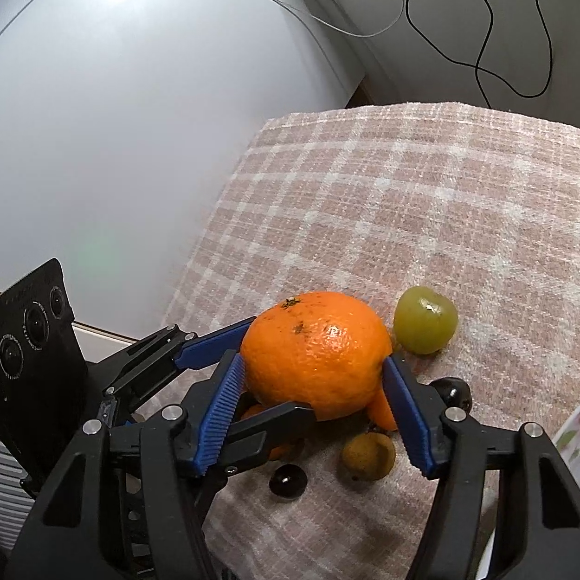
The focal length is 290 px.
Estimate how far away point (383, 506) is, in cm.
12.0
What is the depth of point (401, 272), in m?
0.168
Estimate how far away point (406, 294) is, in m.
0.137
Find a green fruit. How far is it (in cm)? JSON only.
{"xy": [424, 319], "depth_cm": 12.6}
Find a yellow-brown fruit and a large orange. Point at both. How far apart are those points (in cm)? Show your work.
Yellow-brown fruit: pixel (369, 456), depth ~ 11.7 cm
Large orange: pixel (315, 354), depth ~ 10.5 cm
Gap in the image plane ~ 6.2 cm
Depth gap = 11.7 - 10.5 = 1.2 cm
Total distance = sqrt(gap in the image plane**2 + depth gap**2) = sqrt(6.2**2 + 1.2**2) = 6.3 cm
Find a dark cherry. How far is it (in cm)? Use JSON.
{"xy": [288, 479], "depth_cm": 14.2}
